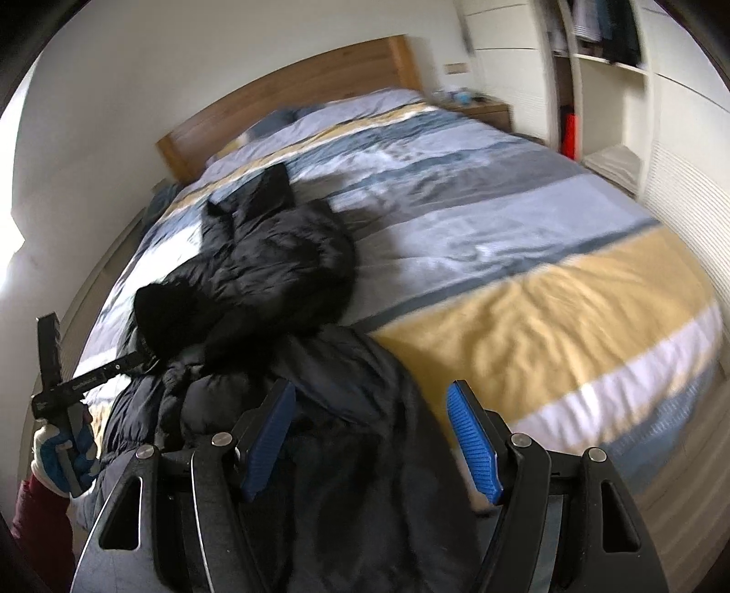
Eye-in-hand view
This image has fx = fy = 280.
Of pixel [298, 92] and pixel [377, 194], which lies nearer to the camera?
(a) pixel [298, 92]
(b) pixel [377, 194]
Answer: b
Of pixel [552, 202] and pixel [350, 545], which lies nearer to the camera?
(a) pixel [350, 545]
(b) pixel [552, 202]
Answer: a
Of pixel [203, 273] and pixel [390, 519], which lies nearer to the camera?
(a) pixel [390, 519]
(b) pixel [203, 273]
Answer: a
camera to pixel [500, 470] distance pls
(a) 2.5in
(b) 7.2in
(c) 4.3in
Answer: a
Kindly provide the distance between pixel [390, 519] and pixel [500, 470].
(a) 3.3in
(b) 5.8in
(c) 1.8in
Answer: b
